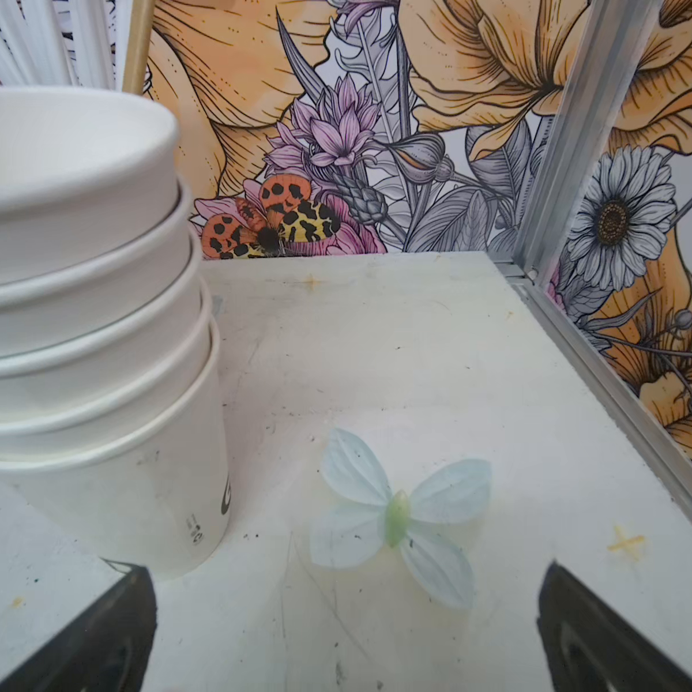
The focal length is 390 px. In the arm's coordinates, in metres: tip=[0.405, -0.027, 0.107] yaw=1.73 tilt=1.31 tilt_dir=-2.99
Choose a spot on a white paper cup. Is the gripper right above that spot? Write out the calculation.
White paper cup: pixel (140, 496)
Spot straight below the gripper: (345, 688)
Offset right in the image ≈ -0.076 m
Offset up in the image ≈ 0.038 m
Image right, in the arm's axes = (cos(yaw), sin(yaw)) = (cos(1.73), sin(1.73)) = (-0.159, 0.987)
Image up, in the arm's axes = (-sin(yaw), cos(yaw)) = (-0.987, -0.159)
Move = offset right × image right + offset up × image up = -0.076 × (-0.159, 0.987) + 0.038 × (-0.987, -0.159) = (-0.025, -0.081) m
Goal = tip + move = (0.405, -0.027) + (-0.025, -0.081) = (0.380, -0.108) m
Distance to move = √((-0.025)² + (-0.081)²) = 0.085 m
Lined up (within 0.02 m)? 0.085 ≥ 0.02, so no
